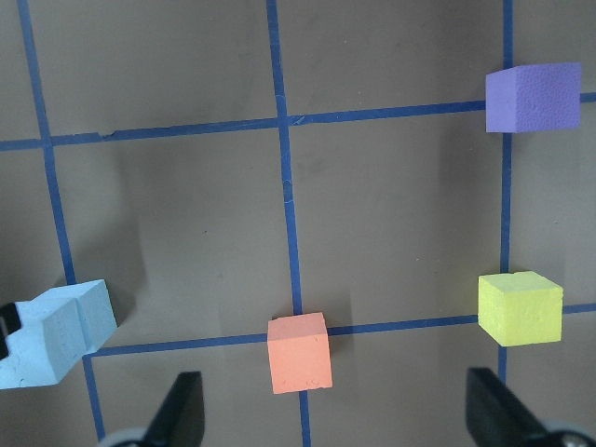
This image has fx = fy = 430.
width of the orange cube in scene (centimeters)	6.0
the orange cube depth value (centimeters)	43.4
